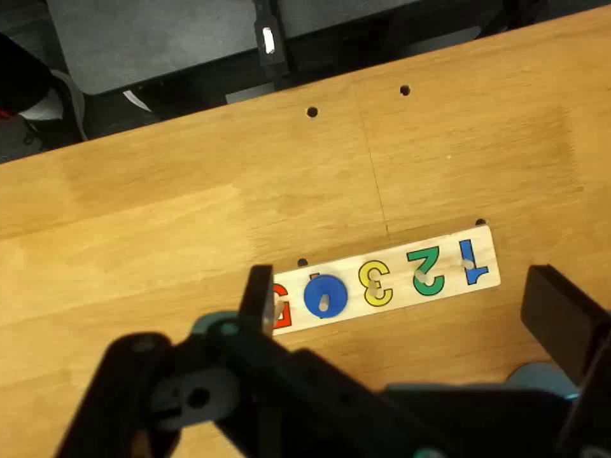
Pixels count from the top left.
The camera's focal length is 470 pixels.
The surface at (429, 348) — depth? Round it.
Roughly 0.42 m from the viewpoint.
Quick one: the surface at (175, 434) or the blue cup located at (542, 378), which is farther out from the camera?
The blue cup located at (542, 378) lies farther out.
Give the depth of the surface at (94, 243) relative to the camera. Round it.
0.44 m.
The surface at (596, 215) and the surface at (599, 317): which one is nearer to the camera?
Closer: the surface at (599, 317)
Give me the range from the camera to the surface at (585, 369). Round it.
Roughly 0.12 m from the viewpoint.
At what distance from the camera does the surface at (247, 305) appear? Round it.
Roughly 0.13 m.
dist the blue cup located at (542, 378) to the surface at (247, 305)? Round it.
About 0.37 m, straight-line.
